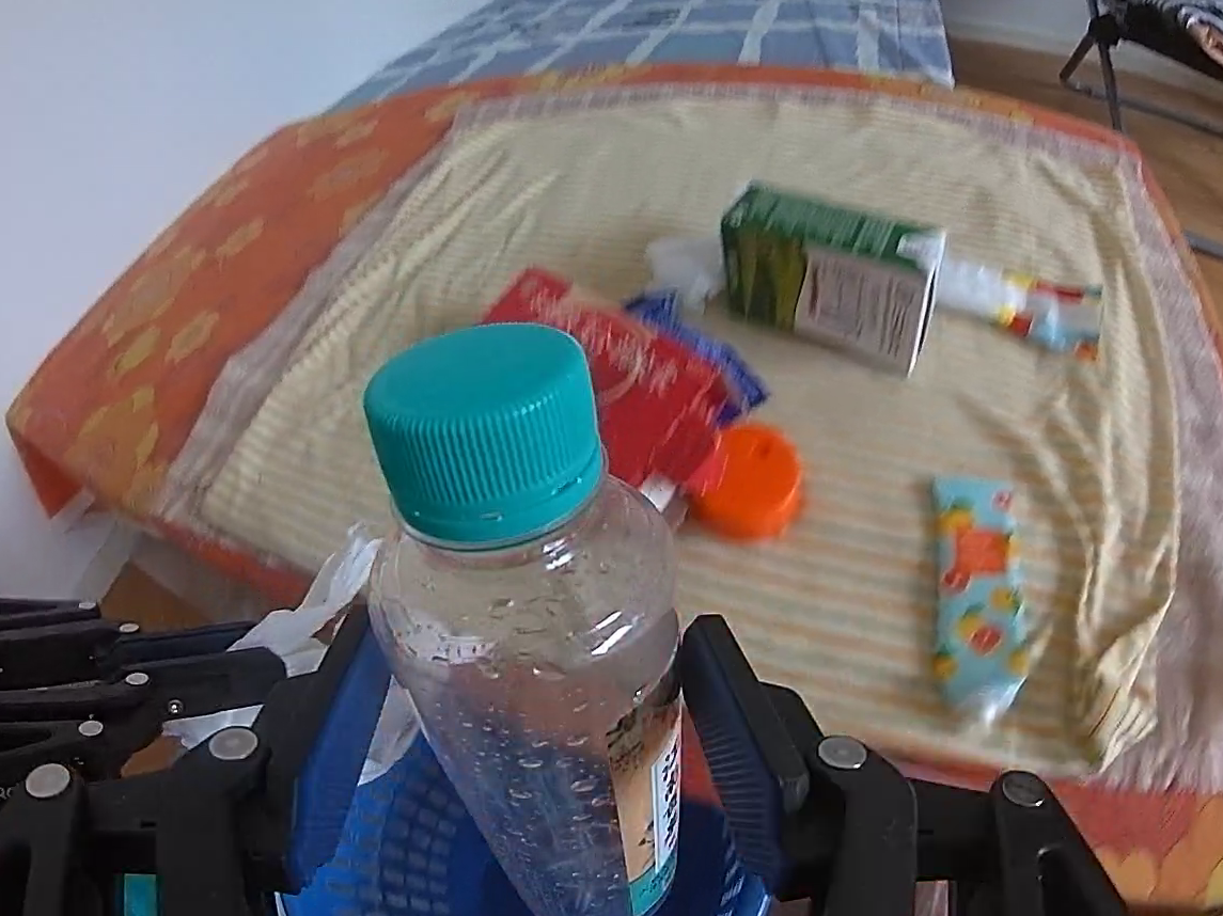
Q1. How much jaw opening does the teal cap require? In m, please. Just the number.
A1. 0.029

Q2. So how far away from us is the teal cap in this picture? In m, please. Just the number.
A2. 0.077

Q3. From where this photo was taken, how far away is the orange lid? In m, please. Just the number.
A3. 0.249

